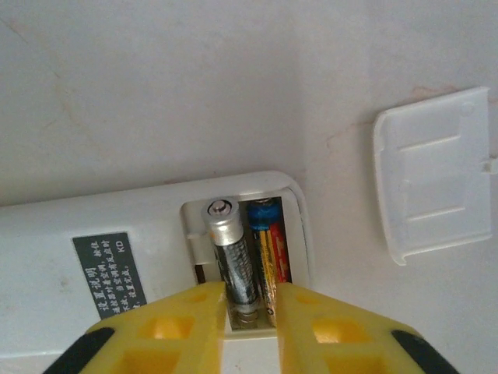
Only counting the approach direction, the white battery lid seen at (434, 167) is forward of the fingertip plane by 0.7 in.
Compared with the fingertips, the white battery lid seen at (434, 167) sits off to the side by 2.2 in to the right.
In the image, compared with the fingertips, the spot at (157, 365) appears lower.
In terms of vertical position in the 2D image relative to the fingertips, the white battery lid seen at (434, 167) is further up.
